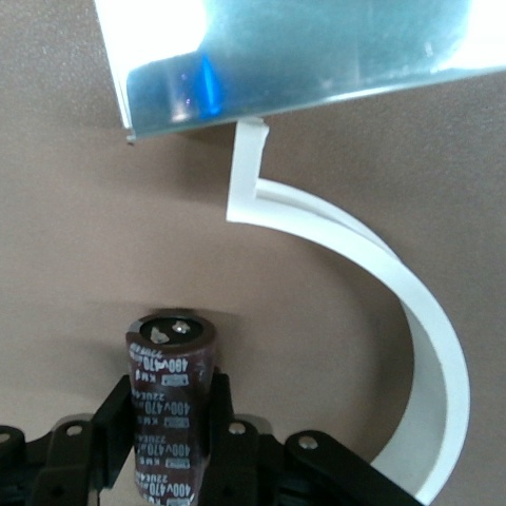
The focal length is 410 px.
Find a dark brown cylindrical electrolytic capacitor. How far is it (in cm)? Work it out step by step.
Position in the image: (172, 358)
Edge pixels: (134, 407), (207, 407)
Apparent size = 207 - 134 = 73 px
True size ~ 2.3 cm
Distance = focal length * true size / apparent size = 410 * 2.3 / 73 = 12.9 cm
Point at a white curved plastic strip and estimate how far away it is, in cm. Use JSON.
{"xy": [406, 296], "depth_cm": 11.4}
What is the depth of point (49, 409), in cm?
17.4
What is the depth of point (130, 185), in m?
0.135
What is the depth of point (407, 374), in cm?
15.2
